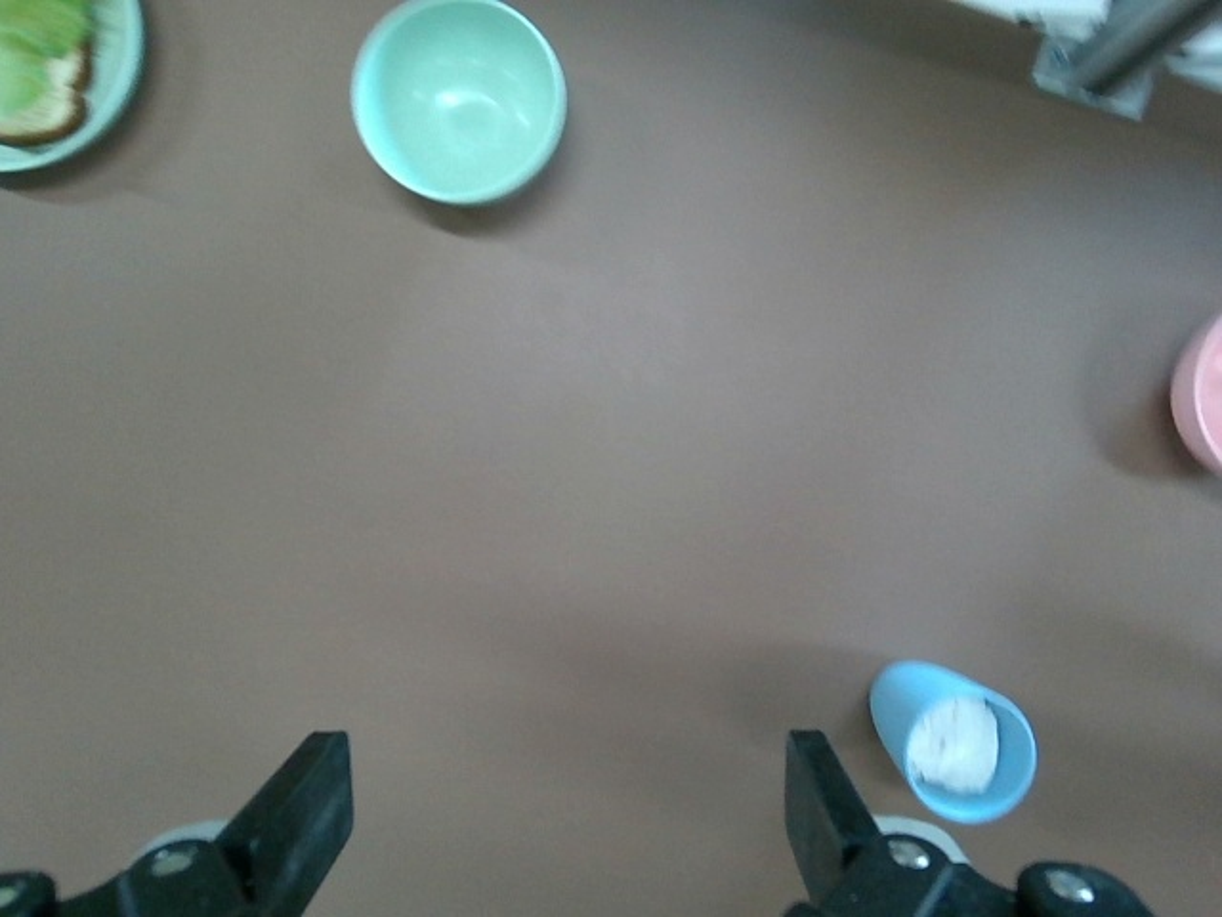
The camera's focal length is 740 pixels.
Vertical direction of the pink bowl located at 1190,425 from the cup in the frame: up
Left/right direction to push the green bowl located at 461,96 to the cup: right.
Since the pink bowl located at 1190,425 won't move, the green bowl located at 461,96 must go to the right in the image to meet it.
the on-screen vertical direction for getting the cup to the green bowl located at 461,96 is up
